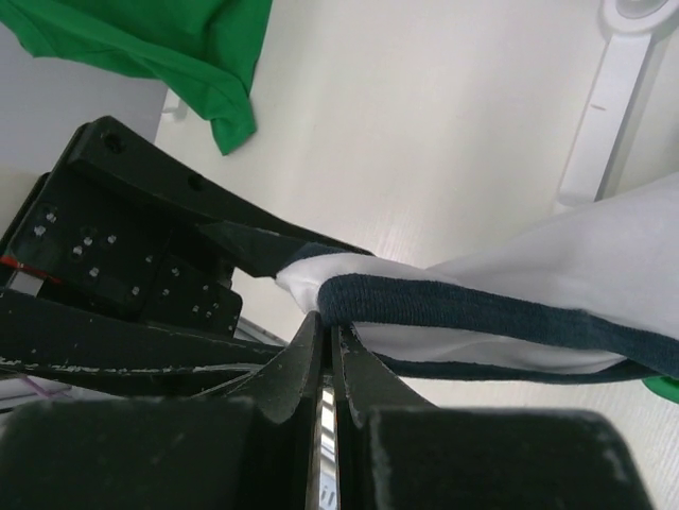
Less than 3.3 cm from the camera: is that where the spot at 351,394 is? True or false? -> False.
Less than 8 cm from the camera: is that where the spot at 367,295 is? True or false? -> False.
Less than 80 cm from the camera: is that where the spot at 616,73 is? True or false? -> True.
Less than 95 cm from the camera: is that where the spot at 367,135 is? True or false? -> True.
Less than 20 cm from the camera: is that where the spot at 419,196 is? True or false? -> False.
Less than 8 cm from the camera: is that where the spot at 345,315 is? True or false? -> False.
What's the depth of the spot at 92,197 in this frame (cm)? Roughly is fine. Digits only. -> 16
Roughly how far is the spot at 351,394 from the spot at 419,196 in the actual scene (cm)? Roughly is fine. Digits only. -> 40
